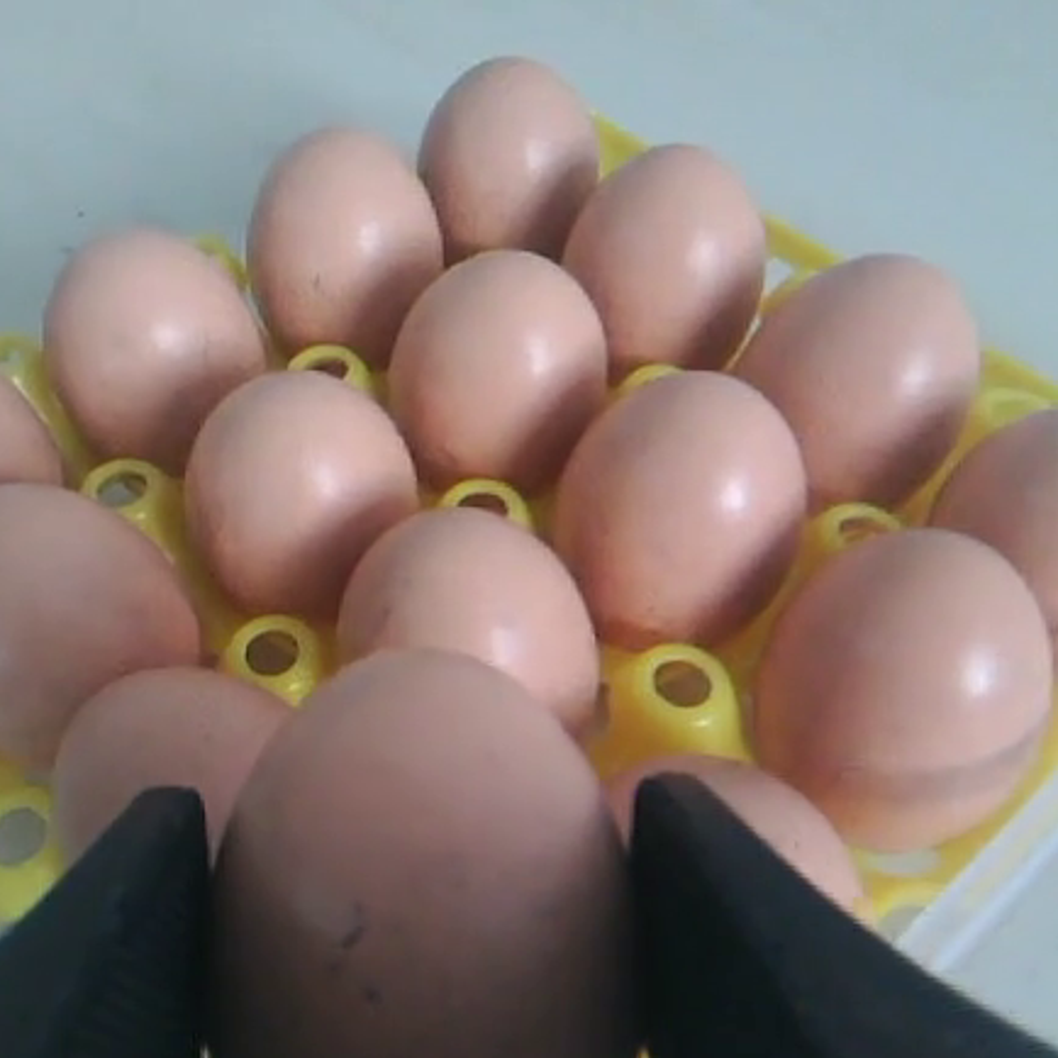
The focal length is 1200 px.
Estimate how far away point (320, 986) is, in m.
0.092
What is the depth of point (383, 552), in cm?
18.8
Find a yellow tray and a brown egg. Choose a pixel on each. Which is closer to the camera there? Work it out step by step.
Yellow tray: pixel (674, 695), depth ≈ 20.1 cm
Brown egg: pixel (422, 949), depth ≈ 9.1 cm
Comparison: 9.1 < 20.1
Closer to the camera: brown egg
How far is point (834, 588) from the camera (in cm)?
18.5
